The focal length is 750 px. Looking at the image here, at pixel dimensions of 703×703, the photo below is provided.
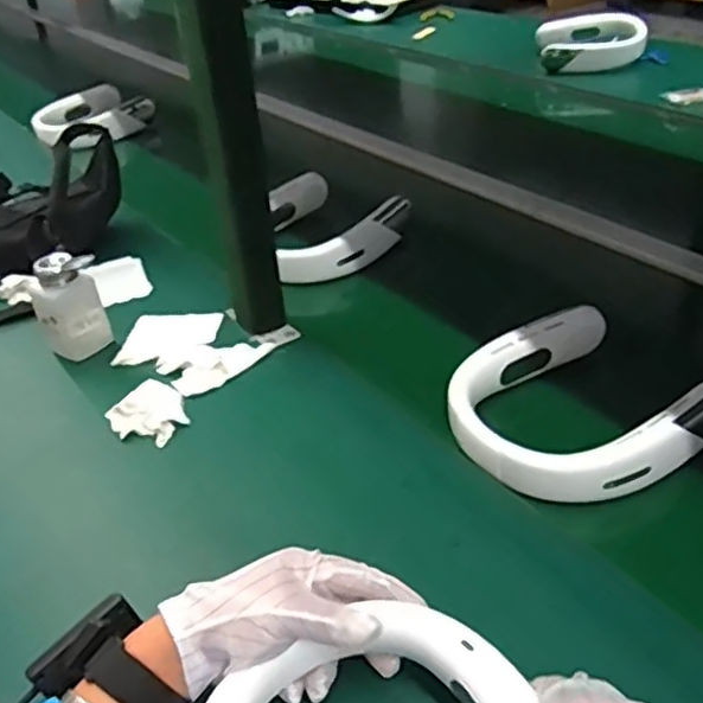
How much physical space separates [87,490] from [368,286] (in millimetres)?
428

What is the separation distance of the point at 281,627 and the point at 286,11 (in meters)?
2.317

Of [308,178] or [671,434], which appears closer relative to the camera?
[671,434]

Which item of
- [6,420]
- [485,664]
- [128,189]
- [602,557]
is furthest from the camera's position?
[128,189]

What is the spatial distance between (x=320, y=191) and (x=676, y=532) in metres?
0.679

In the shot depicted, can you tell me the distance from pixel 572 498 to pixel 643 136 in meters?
1.024

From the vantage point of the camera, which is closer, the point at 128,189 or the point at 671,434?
the point at 671,434

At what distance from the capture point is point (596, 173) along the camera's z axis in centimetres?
205.7

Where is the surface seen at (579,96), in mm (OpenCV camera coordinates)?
(432, -483, 1464)

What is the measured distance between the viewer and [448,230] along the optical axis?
4.169 feet

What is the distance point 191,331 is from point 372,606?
17.61 inches

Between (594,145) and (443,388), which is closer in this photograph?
(443,388)

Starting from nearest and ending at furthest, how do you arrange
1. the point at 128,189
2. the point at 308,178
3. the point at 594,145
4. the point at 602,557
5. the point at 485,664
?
the point at 485,664 < the point at 602,557 < the point at 308,178 < the point at 128,189 < the point at 594,145

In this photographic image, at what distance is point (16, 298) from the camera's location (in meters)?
0.911

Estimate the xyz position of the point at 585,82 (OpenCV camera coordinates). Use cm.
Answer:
(45.7, -52.5, 151.1)

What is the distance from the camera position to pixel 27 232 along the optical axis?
3.018 feet

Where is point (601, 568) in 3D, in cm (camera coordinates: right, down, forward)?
(21.0, 18.2, 61.9)

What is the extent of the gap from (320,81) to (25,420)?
7.007 feet

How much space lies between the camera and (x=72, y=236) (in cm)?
95.1

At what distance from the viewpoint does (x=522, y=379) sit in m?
0.706

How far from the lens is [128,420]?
0.676 m

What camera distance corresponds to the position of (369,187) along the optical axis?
1.267 m

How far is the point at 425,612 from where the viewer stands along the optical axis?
1.398 feet
